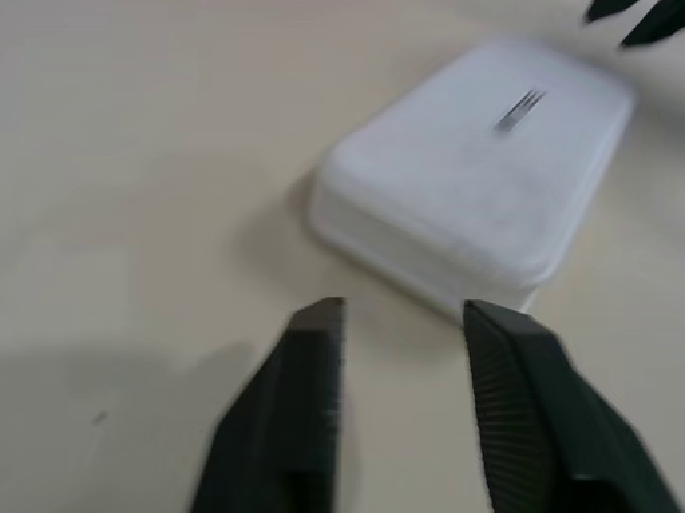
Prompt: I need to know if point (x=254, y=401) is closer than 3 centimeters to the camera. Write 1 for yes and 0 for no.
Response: 0

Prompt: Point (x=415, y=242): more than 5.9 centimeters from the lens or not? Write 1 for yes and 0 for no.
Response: 1

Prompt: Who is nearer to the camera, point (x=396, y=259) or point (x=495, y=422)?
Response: Point (x=495, y=422)

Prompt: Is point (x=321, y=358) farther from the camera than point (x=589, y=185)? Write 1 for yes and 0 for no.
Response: 0

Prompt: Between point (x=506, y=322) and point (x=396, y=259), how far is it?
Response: 7.5 centimeters

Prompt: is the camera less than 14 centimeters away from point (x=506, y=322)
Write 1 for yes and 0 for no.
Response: 1

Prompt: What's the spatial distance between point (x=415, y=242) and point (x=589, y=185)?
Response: 7.2 centimeters

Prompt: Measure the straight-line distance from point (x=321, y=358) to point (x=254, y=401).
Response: 1.0 centimeters

